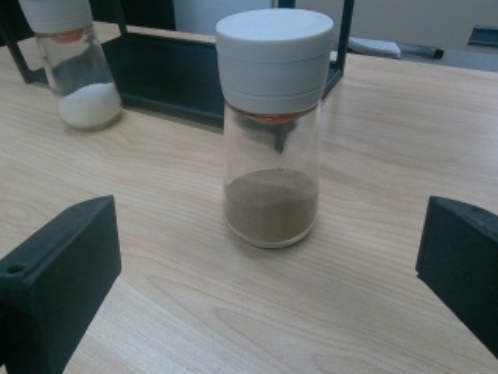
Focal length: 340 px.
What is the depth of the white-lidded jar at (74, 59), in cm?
33.4
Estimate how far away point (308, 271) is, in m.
0.227
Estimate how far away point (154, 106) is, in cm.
38.4
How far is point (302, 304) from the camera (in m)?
0.209
